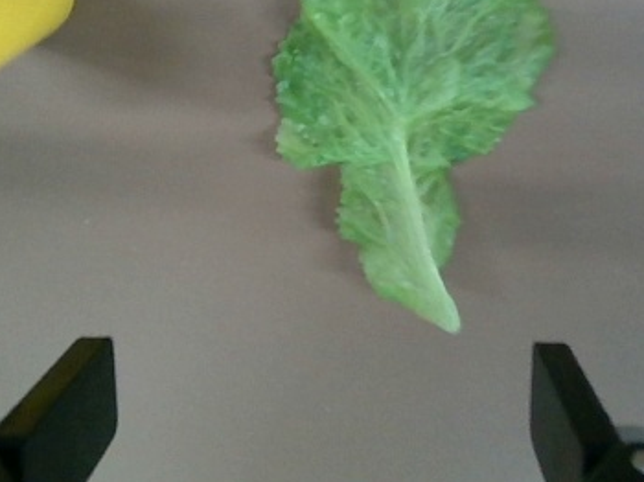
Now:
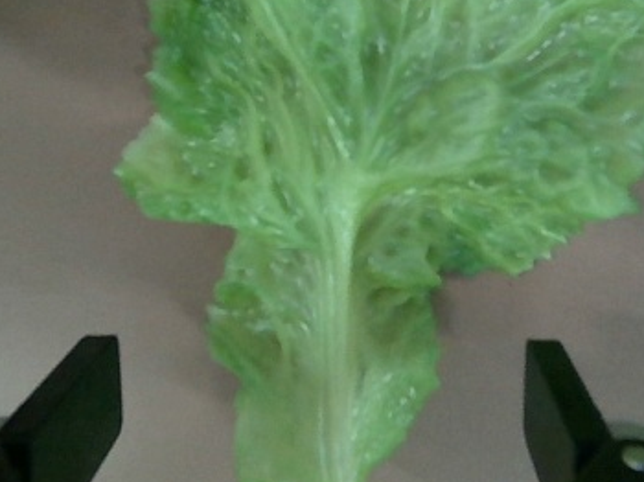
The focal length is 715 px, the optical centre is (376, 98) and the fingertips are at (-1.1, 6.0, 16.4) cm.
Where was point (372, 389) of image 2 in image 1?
[430, 227]
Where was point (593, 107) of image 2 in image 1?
[502, 59]
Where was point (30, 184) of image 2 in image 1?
[216, 175]
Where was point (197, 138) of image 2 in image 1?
[308, 125]
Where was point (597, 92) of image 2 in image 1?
[502, 52]
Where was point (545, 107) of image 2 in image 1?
[480, 65]
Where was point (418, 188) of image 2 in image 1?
[428, 120]
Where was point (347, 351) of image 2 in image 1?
[416, 206]
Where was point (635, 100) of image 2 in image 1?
[520, 51]
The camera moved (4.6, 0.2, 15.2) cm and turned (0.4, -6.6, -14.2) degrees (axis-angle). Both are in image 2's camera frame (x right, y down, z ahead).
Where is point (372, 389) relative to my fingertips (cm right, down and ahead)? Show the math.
In image 1: (430, 227)
Lens distortion: small
Without the rotation = (430, 227) rotated by (-0.4, 6.6, 14.2) degrees = (479, 253)
Disparity in y = 253 - 389 = -136 px
Pixels from centre = 253 - 98 = 155 px
Depth = (focal length * move down - pixels from centre * move ahead) / disparity = (715 * 0.2 - 155 * 15.2) / (-136) = (143 - 2356) / (-136) = -2213 / (-136) = 16.3 cm
Right of the camera = (x - centre x) * depth / focal length = (372 - 376) * 16.3 / 715 = -0.1 cm
Down from the camera = (y - centre y) * depth / focal length = (389 - 98) * 16.3 / 715 = 6.6 cm
Offset = (right, down, depth) - fingertips = (-0.1, 6.6, 16.3) - (-1.1, 6.0, 16.4) = (1.0, 0.6, -0.1) cm
Between the fingers? yes
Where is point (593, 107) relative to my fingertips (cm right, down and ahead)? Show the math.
In image 1: (502, 59)
Lens distortion: small
Without the rotation = (502, 59) rotated by (-0.4, 6.6, 14.2) degrees = (594, 106)
Disparity in x = 594 - 593 = 1 px, too small to triangulate
Depth by eye ~ 14.7 cm
Right of the camera = (x - centre x) * depth / focal length = (593 - 376) * 14.7 / 715 = 4.5 cm
Down from the camera = (y - centre y) * depth / focal length = (107 - 98) * 14.7 / 715 = 0.2 cm
Offset = (right, down, depth) - fingertips = (4.5, 0.2, 14.7) - (-1.1, 6.0, 16.4) = (5.6, -5.8, -1.7) cm
Between the fingers? no
